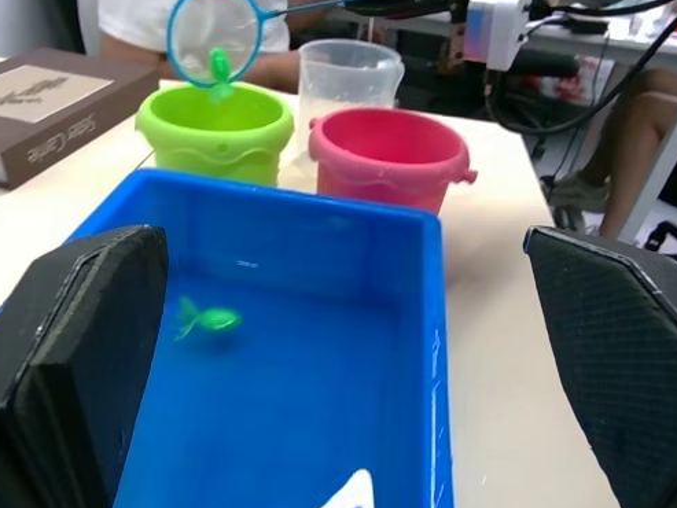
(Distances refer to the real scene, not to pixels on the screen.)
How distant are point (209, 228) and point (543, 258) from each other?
0.264 meters

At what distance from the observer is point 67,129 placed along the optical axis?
0.504 meters

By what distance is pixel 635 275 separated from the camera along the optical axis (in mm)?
72

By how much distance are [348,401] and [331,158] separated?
16.1 cm

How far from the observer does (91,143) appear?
53.8 cm

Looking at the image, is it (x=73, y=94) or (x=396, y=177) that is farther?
(x=73, y=94)

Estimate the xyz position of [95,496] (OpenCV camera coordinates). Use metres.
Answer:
(-0.031, 0.031, 0.066)

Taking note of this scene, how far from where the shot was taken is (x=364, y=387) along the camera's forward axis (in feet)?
0.934

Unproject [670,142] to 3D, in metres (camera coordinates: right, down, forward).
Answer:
(0.722, -0.244, 1.207)

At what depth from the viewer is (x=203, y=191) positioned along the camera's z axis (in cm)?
32.1

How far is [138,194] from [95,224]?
0.041 metres

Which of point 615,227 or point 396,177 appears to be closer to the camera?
point 396,177

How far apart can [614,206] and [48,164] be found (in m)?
1.314

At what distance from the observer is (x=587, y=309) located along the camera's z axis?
3.21 inches

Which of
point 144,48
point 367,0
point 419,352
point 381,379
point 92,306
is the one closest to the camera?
point 92,306

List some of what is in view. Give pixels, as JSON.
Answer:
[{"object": "clear plastic cup", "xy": [348, 74]}]

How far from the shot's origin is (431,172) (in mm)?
344

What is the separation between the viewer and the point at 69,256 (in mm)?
71
